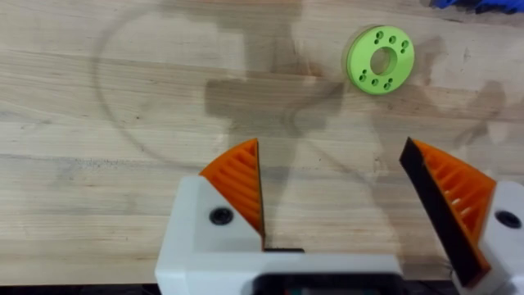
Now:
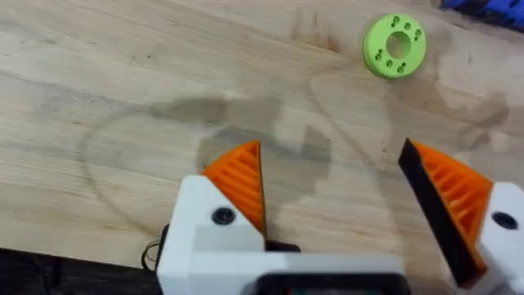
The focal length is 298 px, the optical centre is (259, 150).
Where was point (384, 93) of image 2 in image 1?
[372, 107]
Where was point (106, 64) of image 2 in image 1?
[101, 131]
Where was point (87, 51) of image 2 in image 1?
[81, 123]
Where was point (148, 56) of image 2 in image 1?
[137, 117]
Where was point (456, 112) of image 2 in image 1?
[450, 112]
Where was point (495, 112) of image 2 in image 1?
[493, 104]
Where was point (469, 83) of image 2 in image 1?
[465, 79]
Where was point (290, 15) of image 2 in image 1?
[267, 48]
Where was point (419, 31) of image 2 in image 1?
[406, 42]
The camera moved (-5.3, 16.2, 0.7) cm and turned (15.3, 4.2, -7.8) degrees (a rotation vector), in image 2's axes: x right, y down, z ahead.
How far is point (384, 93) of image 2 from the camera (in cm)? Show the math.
Match in image 1: (372, 107)
Lens distortion: small
Corrected for the turn = (372, 107) rotated by (-15.3, -4.2, 7.8) degrees = (347, 201)
Disparity in y = 201 - 93 = 108 px
Pixels from centre = 201 - 150 = 51 px
Depth = (focal length · move down - pixels from centre · move ahead) / disparity = (298 · 16.2 - 51 · 0.7) / 108 = (4827.6 - 35.7) / 108 = 4791.9 / 108 = 44.4 cm
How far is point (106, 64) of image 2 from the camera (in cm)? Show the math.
Match in image 1: (101, 131)
Lens distortion: small
Corrected for the turn = (101, 131) rotated by (-15.3, -4.2, 7.8) degrees = (69, 188)
Disparity in y = 188 - 64 = 124 px
Pixels from centre = 188 - 150 = 38 px
Depth = (focal length · move down - pixels from centre · move ahead) / disparity = (298 · 16.2 - 38 · 0.7) / 124 = (4827.6 - 26.6) / 124 = 4801 / 124 = 38.7 cm
